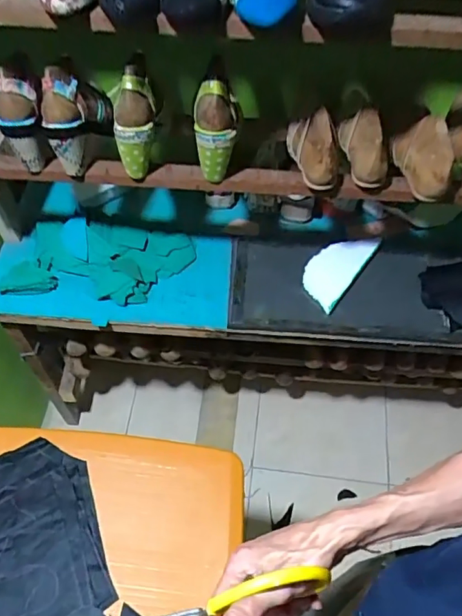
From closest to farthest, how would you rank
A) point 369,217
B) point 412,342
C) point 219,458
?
point 219,458
point 412,342
point 369,217

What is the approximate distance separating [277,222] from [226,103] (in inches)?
17.54

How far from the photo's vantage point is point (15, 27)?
28.32 inches

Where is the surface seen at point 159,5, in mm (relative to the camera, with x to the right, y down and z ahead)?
(-89, -358, 661)

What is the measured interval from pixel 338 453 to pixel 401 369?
0.414 metres

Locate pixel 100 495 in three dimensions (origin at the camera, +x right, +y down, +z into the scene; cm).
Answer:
(-19.1, 27.6, 68.4)

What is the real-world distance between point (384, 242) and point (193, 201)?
442 millimetres

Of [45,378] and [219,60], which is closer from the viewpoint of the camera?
[219,60]

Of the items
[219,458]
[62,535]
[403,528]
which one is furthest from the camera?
[219,458]

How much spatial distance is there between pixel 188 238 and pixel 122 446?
1.827 ft

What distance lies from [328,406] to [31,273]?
0.999 meters

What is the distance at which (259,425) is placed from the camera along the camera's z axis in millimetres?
1544

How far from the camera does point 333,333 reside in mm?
1012

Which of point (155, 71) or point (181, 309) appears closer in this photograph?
point (155, 71)

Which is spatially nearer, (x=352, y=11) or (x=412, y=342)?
(x=352, y=11)

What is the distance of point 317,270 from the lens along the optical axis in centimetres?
108.7

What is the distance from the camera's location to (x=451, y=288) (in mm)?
1075

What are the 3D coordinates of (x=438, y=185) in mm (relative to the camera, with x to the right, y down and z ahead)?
(329, -186, 842)

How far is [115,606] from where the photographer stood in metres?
0.585

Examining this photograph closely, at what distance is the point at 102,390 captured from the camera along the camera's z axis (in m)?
1.563

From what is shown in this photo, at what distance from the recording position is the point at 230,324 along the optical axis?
1.013 meters

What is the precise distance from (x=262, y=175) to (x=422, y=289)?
445mm

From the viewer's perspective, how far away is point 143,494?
692 millimetres
